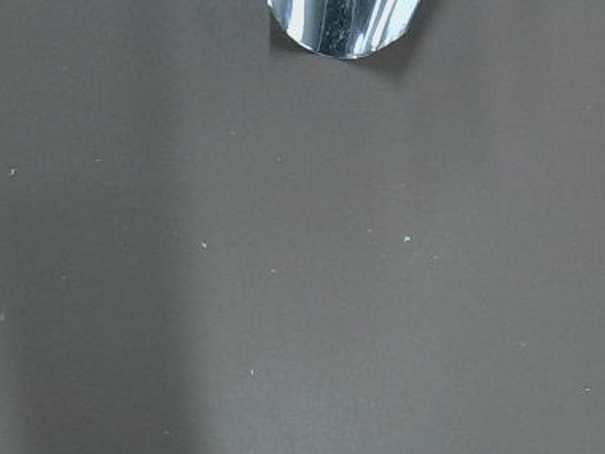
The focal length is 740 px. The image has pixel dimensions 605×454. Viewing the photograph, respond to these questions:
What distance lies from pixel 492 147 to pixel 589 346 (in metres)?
0.114

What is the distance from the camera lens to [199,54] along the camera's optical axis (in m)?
0.373

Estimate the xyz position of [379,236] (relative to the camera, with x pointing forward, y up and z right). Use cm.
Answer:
(37.5, -0.5, 3.9)

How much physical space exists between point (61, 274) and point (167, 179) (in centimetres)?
7.3

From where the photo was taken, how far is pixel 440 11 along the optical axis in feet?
1.229

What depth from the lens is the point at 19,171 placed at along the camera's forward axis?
1.222 ft

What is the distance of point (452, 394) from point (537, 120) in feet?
0.479

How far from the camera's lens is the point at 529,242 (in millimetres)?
376

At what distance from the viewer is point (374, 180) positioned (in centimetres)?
37.5

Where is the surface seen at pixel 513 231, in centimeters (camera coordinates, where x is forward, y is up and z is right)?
(37.6, -0.3, 10.7)

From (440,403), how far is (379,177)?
4.74 inches

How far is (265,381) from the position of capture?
1.230 ft

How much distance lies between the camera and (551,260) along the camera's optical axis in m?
0.376

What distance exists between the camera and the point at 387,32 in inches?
14.14

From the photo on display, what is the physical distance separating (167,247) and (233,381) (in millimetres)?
76

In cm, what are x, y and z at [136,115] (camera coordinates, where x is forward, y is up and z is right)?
(37.3, 5.6, -8.4)

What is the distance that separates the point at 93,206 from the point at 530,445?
25.6 cm

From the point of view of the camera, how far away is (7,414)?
374 mm
